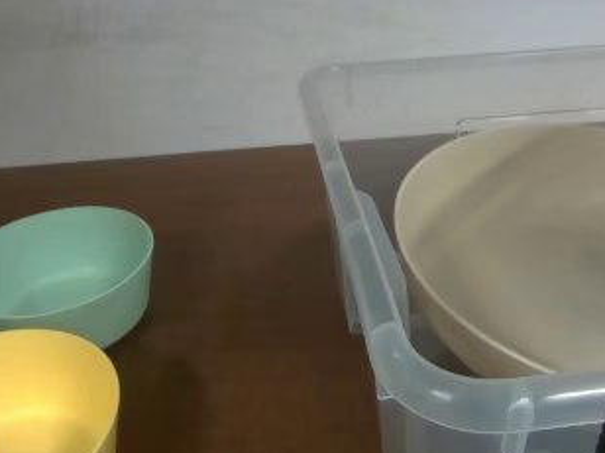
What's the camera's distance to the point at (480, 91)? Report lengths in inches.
Looks like 15.2 in.
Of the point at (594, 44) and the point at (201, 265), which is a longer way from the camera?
The point at (594, 44), I'd say.
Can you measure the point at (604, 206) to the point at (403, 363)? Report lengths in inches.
It comes to 9.7 in.
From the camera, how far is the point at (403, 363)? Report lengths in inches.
6.6 in or so.
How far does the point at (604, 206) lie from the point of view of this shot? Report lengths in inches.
Around 14.2 in.
